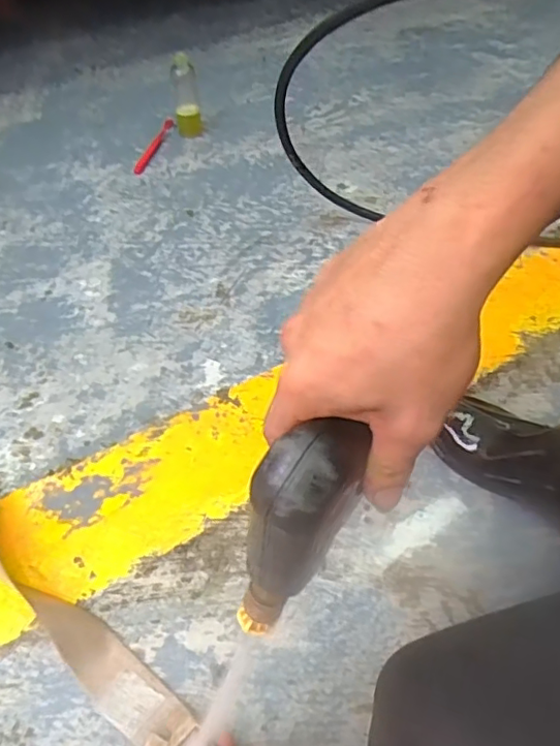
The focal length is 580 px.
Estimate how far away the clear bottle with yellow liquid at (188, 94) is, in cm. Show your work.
Edge pixels: (178, 52), (191, 138)
Physical size ≈ 16.3 cm
Size in the image = √((191 − 178)² + (138 − 52)²) = 87 px
Distance = focal length × physical size ÷ size in the image = 580 × 16.3 ÷ 87 = 108.7 cm
